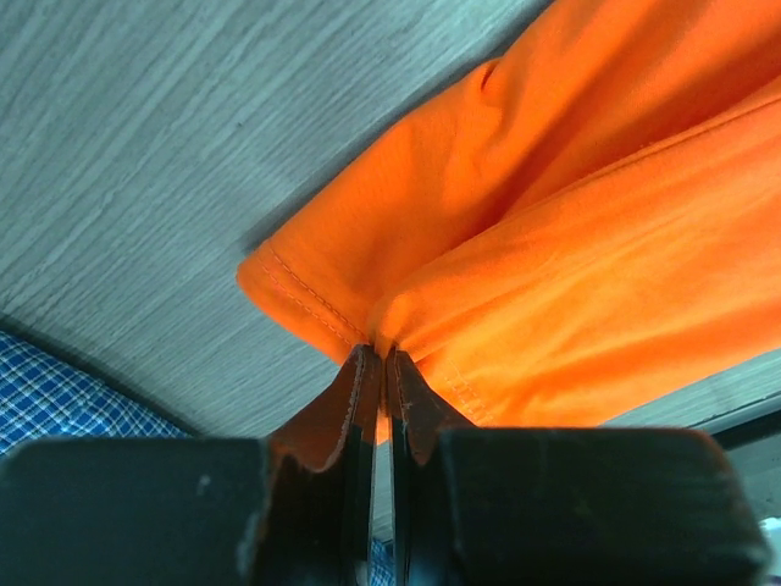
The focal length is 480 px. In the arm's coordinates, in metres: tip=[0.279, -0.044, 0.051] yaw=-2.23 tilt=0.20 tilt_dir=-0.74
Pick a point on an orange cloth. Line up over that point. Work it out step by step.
Orange cloth: pixel (559, 232)
Where the gripper would land: (380, 326)
Offset right in the image ≈ 0.055 m
Offset up in the image ≈ 0.030 m
Image right, in the arm's axes = (cos(yaw), sin(yaw)) = (cos(-2.23), sin(-2.23)) = (-0.612, -0.790)
Image up, in the arm's axes = (-sin(yaw), cos(yaw)) = (0.790, -0.612)
Move = offset right · image right + offset up · image up = 0.055 · (-0.612, -0.790) + 0.030 · (0.790, -0.612) = (-0.010, -0.062) m
New position = tip + move = (0.279, -0.044) + (-0.010, -0.062) = (0.269, -0.106) m
Length of the move = √((-0.010)² + (-0.062)²) = 0.063 m
Already lined up (within 0.02 m)? 0.063 ≥ 0.02, so no
